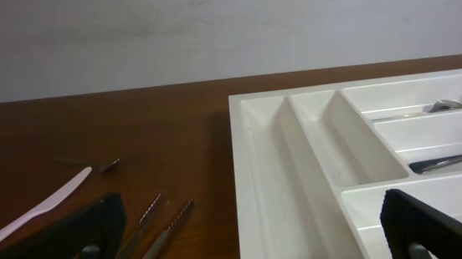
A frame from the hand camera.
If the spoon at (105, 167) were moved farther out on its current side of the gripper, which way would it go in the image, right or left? left
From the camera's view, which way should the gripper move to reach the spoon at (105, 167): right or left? left
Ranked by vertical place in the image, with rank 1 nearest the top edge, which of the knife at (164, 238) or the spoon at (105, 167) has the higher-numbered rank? the knife
